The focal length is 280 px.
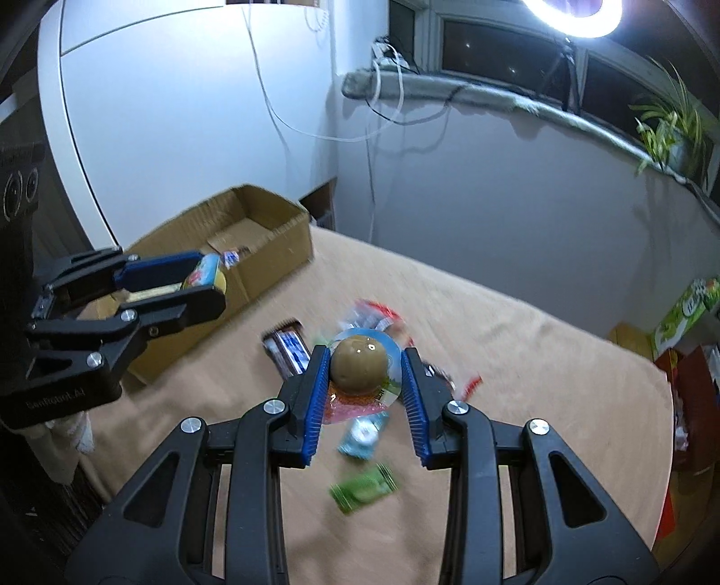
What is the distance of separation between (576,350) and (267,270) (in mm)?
345

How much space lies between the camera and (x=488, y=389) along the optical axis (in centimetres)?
21.3

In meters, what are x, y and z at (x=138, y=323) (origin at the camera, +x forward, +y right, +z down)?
(0.087, -0.093, 0.016)

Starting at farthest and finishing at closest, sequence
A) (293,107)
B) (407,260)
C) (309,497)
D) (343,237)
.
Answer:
(293,107) → (343,237) → (407,260) → (309,497)

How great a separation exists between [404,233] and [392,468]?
69.3cm

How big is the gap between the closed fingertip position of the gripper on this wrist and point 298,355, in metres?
0.109

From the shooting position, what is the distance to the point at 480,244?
674 mm

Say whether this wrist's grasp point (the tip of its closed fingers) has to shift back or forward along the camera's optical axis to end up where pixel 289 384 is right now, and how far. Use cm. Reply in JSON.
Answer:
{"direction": "back", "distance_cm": 3.5}

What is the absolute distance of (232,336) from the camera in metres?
0.254

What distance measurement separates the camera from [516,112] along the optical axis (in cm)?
42.7

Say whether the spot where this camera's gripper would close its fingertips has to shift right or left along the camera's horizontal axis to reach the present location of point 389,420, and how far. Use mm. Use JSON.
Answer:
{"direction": "right", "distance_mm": 21}

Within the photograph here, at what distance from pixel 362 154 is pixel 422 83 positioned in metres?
0.270

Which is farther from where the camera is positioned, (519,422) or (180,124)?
(180,124)

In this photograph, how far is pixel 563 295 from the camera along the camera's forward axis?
1.993 feet

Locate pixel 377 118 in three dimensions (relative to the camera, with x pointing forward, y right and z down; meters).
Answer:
(0.609, 0.040, -0.419)

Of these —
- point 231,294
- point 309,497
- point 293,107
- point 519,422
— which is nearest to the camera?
point 309,497

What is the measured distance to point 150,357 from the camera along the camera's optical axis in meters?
0.195

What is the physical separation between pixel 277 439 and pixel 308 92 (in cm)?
70.5

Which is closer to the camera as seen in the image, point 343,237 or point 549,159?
point 343,237

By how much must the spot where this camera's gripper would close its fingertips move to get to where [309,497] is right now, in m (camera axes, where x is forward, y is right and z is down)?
(0.025, -0.039, 0.118)

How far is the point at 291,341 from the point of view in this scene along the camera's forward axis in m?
0.233

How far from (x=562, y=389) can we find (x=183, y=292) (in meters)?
0.307

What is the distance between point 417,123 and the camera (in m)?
0.568

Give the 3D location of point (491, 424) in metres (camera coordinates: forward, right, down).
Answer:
(0.070, 0.040, 0.043)

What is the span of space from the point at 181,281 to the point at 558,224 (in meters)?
0.692

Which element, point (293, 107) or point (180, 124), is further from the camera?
point (293, 107)

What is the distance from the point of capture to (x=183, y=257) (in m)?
0.137
